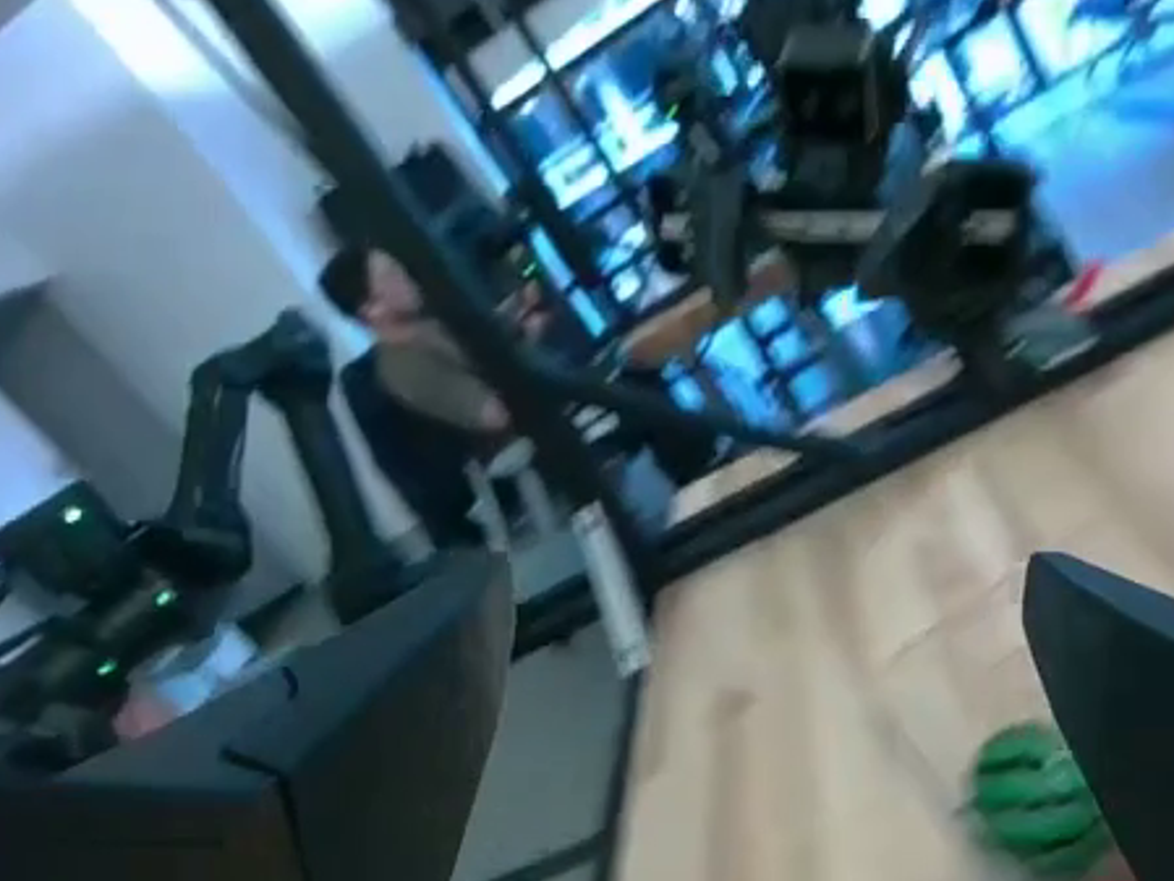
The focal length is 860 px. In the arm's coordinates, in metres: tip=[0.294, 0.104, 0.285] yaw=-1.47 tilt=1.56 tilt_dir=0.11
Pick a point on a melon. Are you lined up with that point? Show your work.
Melon: at (1031, 788)
Spot straight below the gripper: below the image
Offset right in the image: about -0.008 m
Offset up in the image: about 0.181 m
Image right, in the arm's axes = (cos(yaw), sin(yaw)) = (cos(-1.47), sin(-1.47)) = (0.101, -0.995)
Image up, in the arm's axes = (-sin(yaw), cos(yaw)) = (0.995, 0.101)
Move = offset right * image right + offset up * image up = -0.008 * (0.101, -0.995) + 0.181 * (0.995, 0.101) = (0.179, 0.026) m
Target = tip + move = (0.294, 0.104) + (0.179, 0.026) = (0.473, 0.130) m
Distance to move = sqrt(0.179^2 + 0.026^2) = 0.181 m
Lined up (within 0.02 m)? 0.181 >= 0.02, so no
